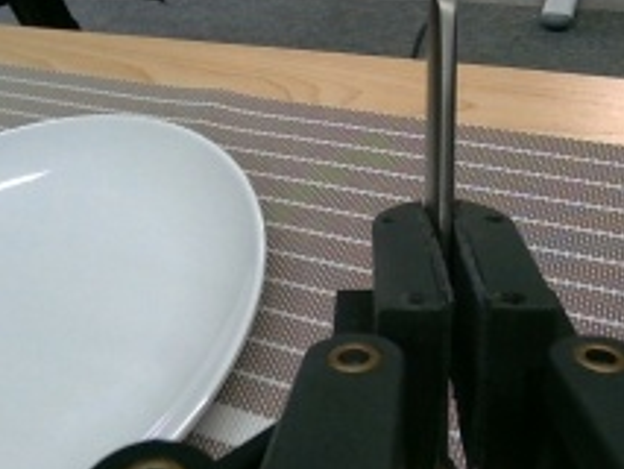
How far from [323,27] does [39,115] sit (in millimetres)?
1352

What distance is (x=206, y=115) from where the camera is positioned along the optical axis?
1.057 ft

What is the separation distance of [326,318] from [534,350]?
154 mm

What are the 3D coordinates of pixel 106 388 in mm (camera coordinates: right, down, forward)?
(-68, 51, 222)

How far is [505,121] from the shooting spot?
275mm

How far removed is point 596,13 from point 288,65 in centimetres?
133.0

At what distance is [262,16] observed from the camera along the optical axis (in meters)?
1.705

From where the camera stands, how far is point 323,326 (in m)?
0.224

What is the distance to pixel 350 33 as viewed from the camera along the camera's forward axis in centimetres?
156.6

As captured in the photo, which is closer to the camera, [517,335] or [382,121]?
[517,335]

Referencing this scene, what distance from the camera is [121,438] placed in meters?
0.205

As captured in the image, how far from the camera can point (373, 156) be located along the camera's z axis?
277 mm

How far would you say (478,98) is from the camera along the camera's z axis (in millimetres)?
290

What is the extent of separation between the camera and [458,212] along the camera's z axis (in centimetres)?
10.0

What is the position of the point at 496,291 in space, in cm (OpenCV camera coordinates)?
(2.3, 0.7, 7.7)

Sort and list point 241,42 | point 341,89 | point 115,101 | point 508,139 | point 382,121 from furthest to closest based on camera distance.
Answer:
point 241,42, point 115,101, point 341,89, point 382,121, point 508,139

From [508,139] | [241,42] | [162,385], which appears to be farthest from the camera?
[241,42]

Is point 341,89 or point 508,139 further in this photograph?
point 341,89

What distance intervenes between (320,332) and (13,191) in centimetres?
16.4

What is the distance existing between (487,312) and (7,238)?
10.03 inches

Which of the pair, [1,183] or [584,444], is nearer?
[584,444]

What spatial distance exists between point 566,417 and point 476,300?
0.018 meters

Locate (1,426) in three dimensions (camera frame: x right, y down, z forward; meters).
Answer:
(-0.101, 0.063, 0.221)
